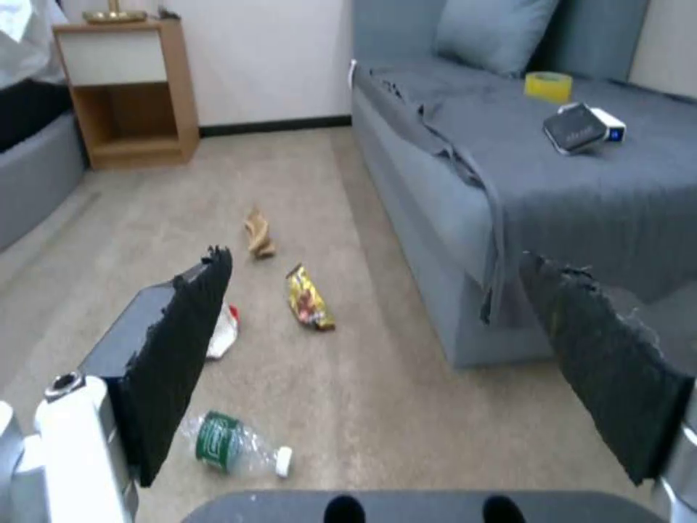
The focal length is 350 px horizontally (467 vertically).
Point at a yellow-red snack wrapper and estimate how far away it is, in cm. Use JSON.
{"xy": [306, 302], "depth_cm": 85.7}
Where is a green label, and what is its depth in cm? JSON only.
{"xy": [216, 433], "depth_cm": 55.2}
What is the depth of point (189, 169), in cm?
155.5
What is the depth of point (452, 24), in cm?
148.0
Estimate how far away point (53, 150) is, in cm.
130.8
